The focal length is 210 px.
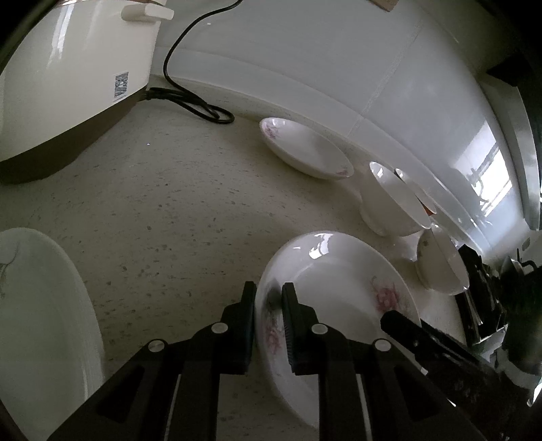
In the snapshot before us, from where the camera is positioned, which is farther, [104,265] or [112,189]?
[112,189]

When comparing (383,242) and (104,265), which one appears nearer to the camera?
(104,265)

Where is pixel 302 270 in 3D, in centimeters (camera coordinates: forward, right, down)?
(14.8, 2.6, 2.7)

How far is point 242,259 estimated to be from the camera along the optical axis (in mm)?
142

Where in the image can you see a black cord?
(190,98)

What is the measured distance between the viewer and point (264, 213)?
179mm

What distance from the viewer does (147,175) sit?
0.153 metres

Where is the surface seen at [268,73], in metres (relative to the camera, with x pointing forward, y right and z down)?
(0.260, 0.003, -0.253)

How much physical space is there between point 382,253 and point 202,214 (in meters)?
0.201

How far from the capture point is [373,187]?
0.201m

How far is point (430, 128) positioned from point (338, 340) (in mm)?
450

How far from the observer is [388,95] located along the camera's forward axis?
0.850 feet

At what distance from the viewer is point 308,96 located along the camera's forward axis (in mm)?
286

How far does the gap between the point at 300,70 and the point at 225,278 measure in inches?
12.68

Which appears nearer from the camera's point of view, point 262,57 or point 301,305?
point 301,305

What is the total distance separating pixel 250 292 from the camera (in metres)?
0.105

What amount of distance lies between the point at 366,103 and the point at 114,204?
0.385 meters

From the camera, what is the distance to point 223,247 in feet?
0.463
